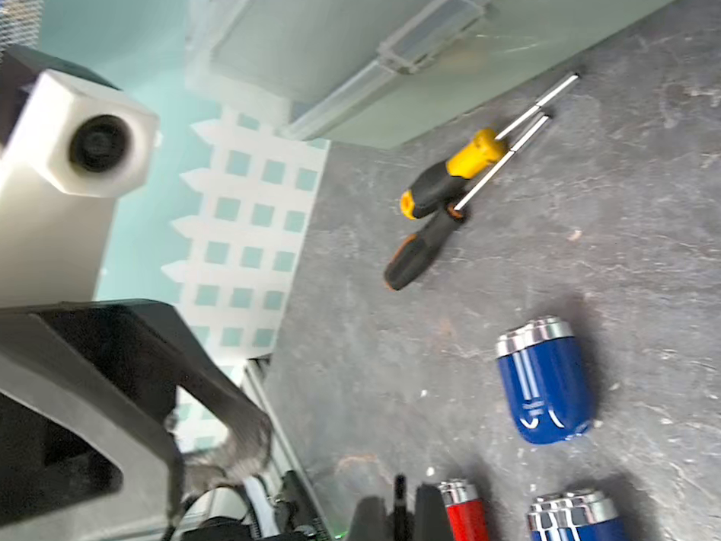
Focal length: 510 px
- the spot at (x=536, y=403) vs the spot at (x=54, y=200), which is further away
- The spot at (x=536, y=403) is farther.
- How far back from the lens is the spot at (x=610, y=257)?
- It's about 315 mm away.
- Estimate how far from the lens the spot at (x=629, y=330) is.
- I'd estimate 301 mm.
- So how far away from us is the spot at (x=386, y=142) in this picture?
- 495 mm from the camera.
